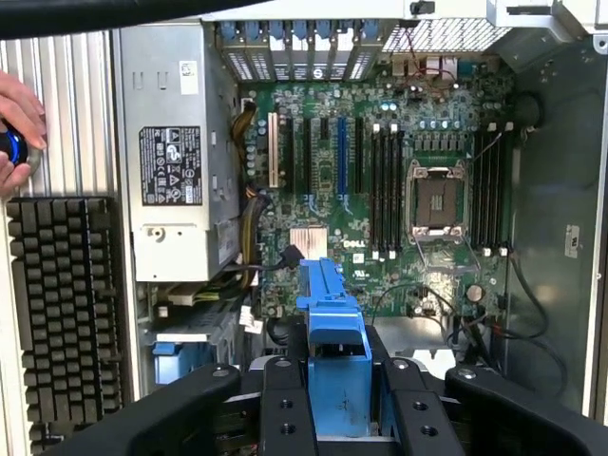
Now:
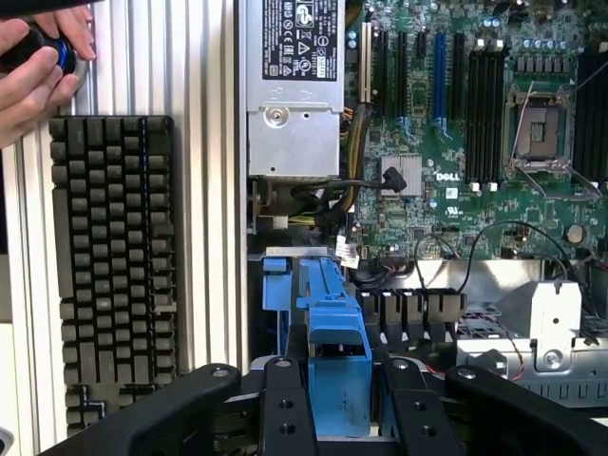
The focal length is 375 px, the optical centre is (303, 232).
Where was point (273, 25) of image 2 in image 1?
[148, 162]
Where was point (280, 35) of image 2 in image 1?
[155, 170]
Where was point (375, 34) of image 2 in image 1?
[281, 122]
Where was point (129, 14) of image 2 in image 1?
[74, 107]
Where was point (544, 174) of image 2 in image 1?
[442, 241]
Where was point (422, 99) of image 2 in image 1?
[328, 175]
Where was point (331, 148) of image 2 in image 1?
[200, 259]
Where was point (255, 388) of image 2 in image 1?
on the gripper
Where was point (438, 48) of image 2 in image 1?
[340, 131]
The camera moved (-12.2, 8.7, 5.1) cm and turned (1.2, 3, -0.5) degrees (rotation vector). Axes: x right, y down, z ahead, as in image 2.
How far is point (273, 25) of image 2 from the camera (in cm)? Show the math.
In image 1: (148, 162)
Lens distortion: small
Without the rotation = (148, 162) rotated by (-1.2, -3, 0.5) degrees = (126, 167)
Parallax in x = 126 - 273 = -147 px
Pixels from centre = 126 - 303 = -177 px
Depth = (focal length * move right - pixels from centre * move ahead) / parallax = (375 * (-12.2) - (-177) * 5.1) / (-147) = (-4575 - (-902.7)) / (-147) = -3672.3 / (-147) = 25.0 cm
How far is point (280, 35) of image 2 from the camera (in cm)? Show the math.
In image 1: (155, 170)
Lens distortion: small
Without the rotation = (155, 170) rotated by (-1.2, -3, 0.5) degrees = (133, 175)
Parallax in x = 133 - 280 = -147 px
Pixels from centre = 133 - 303 = -170 px
Depth = (focal length * move right - pixels from centre * move ahead) / parallax = (375 * (-12.2) - (-170) * 5.1) / (-147) = (-4575 - (-867)) / (-147) = -3708 / (-147) = 25.2 cm
